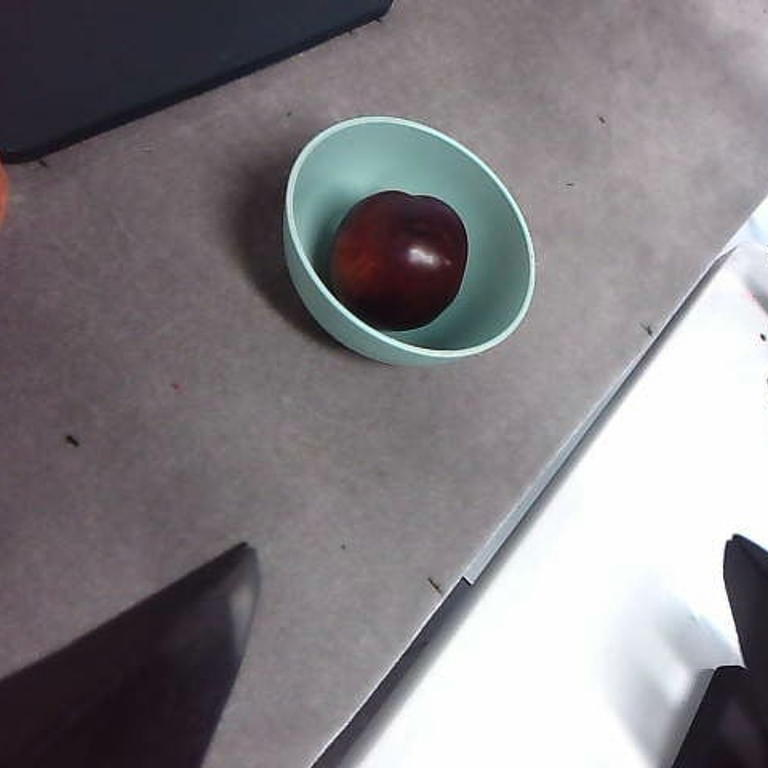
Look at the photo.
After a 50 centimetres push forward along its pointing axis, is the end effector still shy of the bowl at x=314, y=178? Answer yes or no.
No.
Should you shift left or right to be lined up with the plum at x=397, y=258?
left
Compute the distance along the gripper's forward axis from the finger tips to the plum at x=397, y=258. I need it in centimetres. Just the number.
21.1
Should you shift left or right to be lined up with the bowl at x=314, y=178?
left
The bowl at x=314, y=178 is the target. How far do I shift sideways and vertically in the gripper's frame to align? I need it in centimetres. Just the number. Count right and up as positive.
[-8.1, 4.4]
